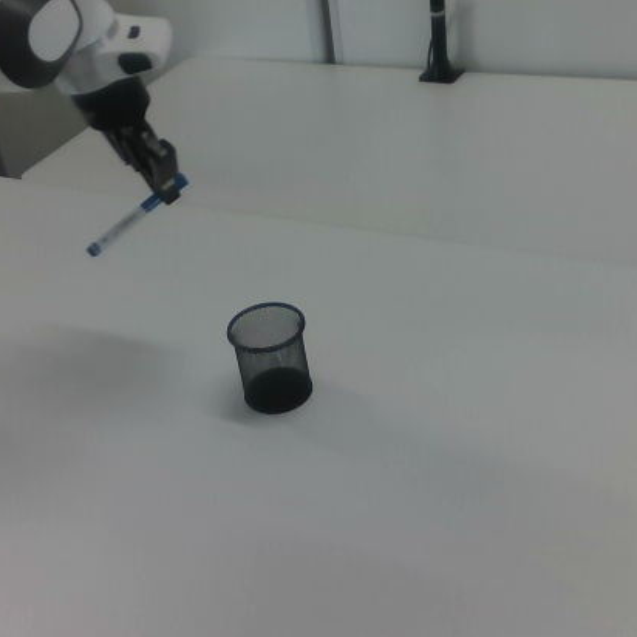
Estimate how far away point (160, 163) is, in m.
1.005
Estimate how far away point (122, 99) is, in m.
0.974
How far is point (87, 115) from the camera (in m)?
0.987
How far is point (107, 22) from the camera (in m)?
0.929
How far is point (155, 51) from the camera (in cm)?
92.6
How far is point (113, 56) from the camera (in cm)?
92.8
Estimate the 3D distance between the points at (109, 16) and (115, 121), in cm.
10.9
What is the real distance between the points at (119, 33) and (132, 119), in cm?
9.3
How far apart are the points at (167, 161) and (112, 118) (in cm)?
7.8
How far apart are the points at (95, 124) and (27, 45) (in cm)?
17.7
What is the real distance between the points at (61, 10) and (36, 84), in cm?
7.1
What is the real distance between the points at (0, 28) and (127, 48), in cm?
14.5
